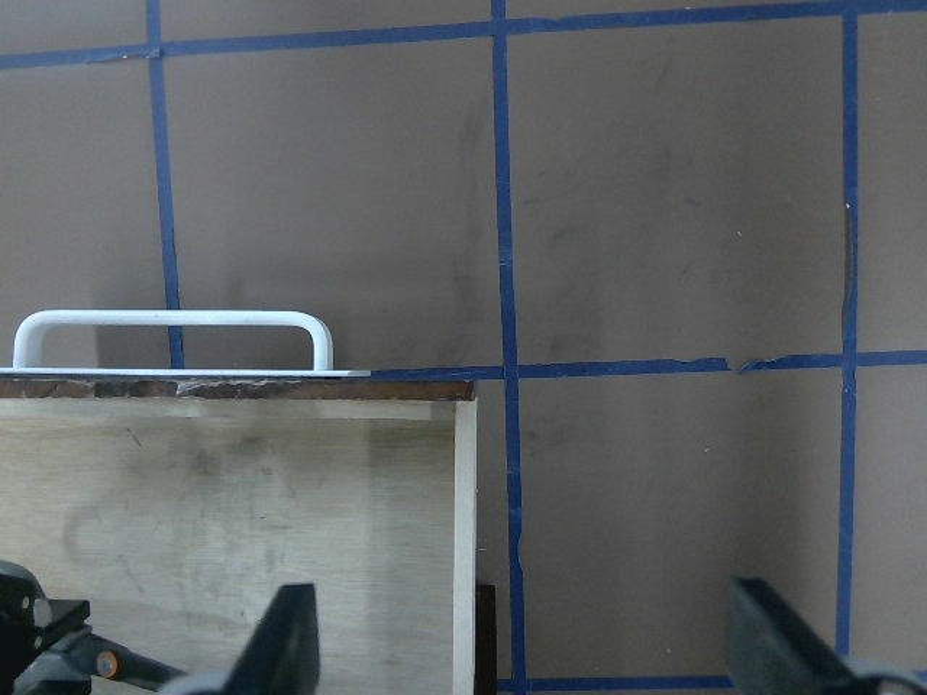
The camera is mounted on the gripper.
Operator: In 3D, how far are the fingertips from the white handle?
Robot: 315 millimeters.
